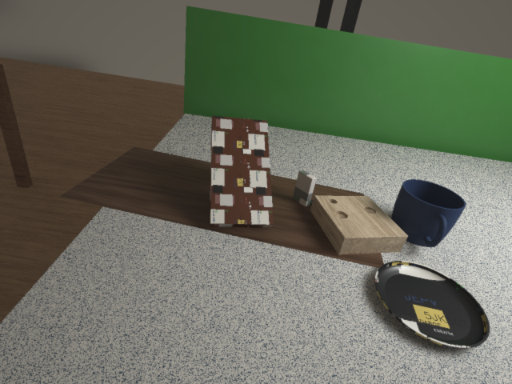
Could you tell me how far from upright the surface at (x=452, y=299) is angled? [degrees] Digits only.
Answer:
89
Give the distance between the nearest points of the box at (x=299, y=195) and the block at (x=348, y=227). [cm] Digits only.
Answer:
1.3
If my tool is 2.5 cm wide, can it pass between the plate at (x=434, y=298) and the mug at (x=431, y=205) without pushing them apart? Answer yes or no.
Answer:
Yes
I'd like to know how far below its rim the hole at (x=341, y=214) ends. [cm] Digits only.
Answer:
0.6
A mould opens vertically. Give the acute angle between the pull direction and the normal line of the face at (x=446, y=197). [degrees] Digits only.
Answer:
89
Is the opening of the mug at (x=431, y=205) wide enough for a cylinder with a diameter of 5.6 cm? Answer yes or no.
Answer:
Yes
